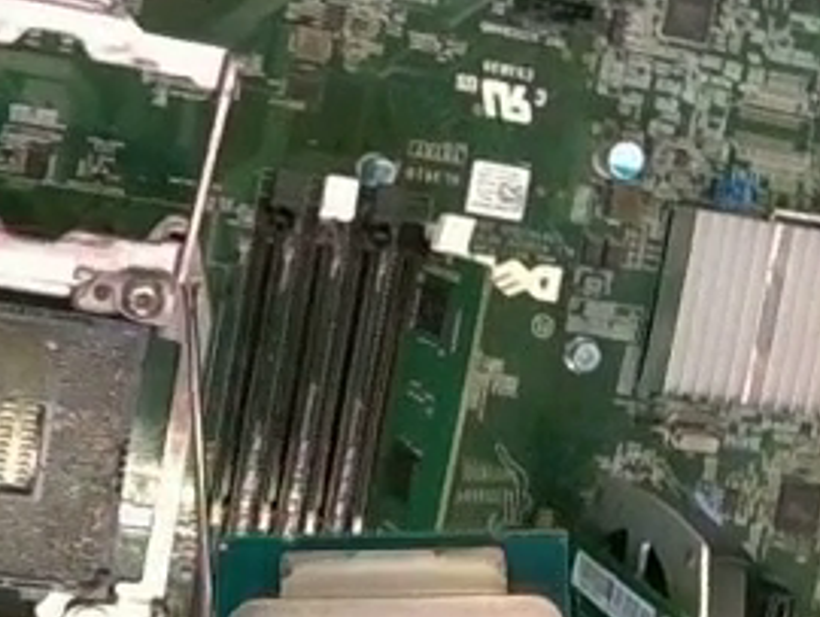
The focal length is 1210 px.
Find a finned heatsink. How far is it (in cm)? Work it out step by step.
Pixel: (760, 311)
Edges: (740, 405), (777, 220)
Span in the image = √((777 − 740)² + (405 − 220)²) = 189 px
Physical span ≈ 4.2 cm
Depth = focal length × physical span ÷ span in the image = 1210 × 4.2 ÷ 189 = 26.9 cm
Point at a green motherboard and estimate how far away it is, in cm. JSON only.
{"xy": [523, 1], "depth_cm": 25.5}
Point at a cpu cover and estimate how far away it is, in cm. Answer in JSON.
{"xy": [41, 110], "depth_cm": 24.1}
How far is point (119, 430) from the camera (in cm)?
24.9
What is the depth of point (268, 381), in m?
0.253
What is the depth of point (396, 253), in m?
0.252
